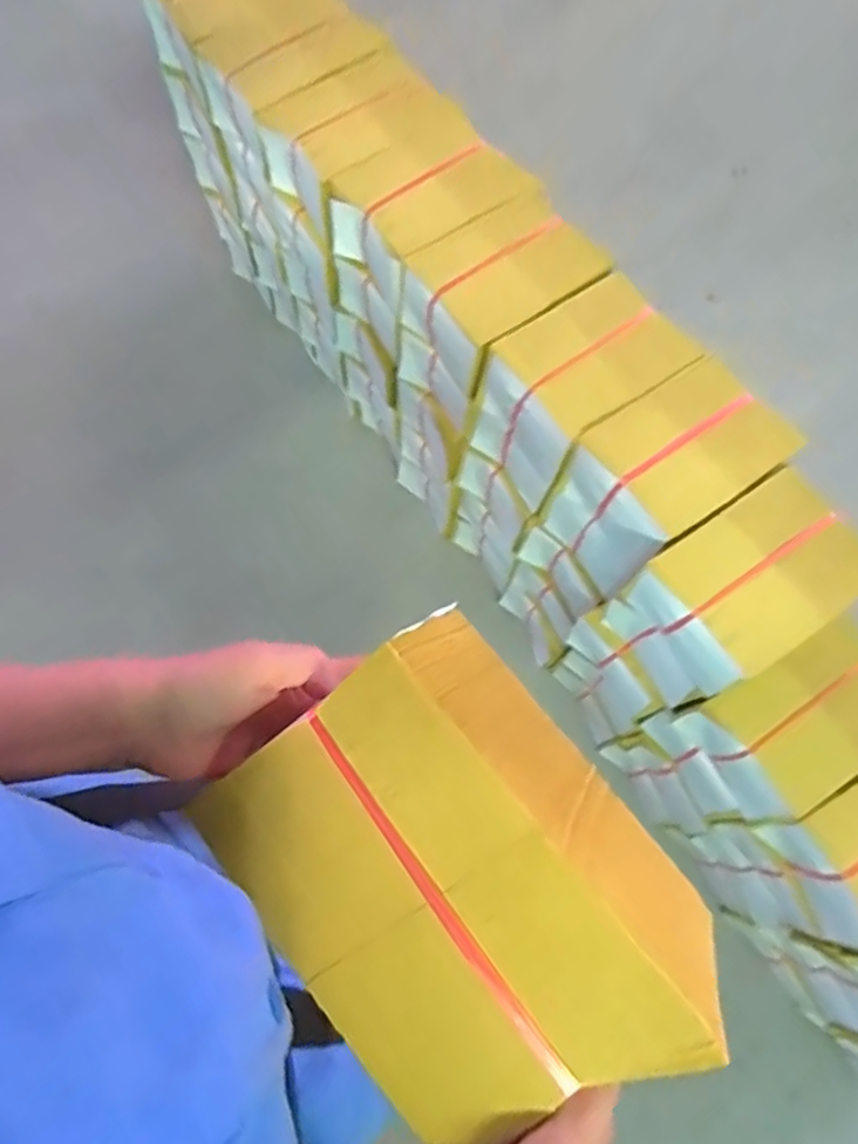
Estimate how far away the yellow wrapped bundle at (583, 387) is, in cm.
98.5
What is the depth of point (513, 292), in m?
0.918
